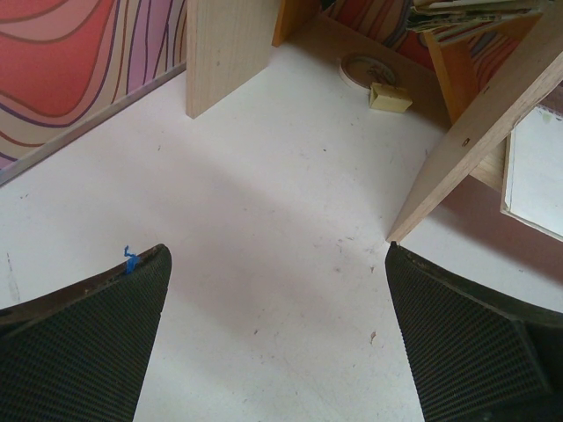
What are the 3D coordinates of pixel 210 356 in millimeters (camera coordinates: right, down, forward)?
(-51, 105, 248)

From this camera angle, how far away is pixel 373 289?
308 mm

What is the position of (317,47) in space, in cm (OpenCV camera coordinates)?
(5.4, -24.7, 52.2)

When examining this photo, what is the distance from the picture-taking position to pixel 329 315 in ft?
0.935

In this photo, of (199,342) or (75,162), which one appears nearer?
(199,342)

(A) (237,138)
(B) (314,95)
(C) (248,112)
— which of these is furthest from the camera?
(B) (314,95)

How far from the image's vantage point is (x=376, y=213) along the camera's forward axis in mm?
360

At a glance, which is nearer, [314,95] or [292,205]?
[292,205]

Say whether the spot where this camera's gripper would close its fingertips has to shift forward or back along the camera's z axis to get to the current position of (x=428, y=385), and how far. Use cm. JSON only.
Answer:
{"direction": "back", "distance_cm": 4.3}

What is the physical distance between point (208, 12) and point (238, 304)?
248 millimetres

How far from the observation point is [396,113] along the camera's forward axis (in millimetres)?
470

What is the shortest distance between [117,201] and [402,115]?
14.68 inches

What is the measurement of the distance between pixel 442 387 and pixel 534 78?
0.193 m

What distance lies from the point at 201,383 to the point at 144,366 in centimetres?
13.3

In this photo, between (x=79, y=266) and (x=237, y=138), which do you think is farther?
(x=237, y=138)

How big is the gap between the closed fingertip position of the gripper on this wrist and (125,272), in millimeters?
63

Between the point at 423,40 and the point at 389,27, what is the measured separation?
0.205ft

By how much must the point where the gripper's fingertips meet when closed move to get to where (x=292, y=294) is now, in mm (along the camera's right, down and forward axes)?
(11, 52, 139)

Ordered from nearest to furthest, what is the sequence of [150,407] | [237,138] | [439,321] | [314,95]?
[439,321] → [150,407] → [237,138] → [314,95]

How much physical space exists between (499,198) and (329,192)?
223 mm

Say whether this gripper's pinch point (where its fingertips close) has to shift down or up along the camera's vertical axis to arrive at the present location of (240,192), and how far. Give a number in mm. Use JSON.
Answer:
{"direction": "up", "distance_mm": 36}

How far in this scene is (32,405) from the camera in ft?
0.232

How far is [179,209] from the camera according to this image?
1.017ft

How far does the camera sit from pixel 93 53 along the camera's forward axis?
0.374 metres

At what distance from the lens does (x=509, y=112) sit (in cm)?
21.3

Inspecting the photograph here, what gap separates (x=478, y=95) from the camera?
0.337 meters

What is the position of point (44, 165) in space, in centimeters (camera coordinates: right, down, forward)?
(-21.2, -4.0, 30.6)
